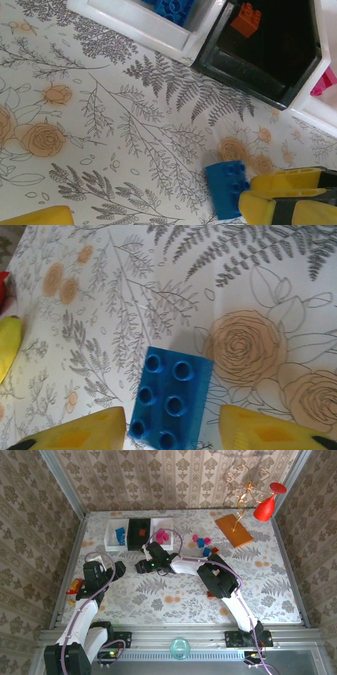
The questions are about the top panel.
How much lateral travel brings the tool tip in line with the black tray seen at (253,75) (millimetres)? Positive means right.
76
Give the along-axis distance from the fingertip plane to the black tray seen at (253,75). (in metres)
0.188
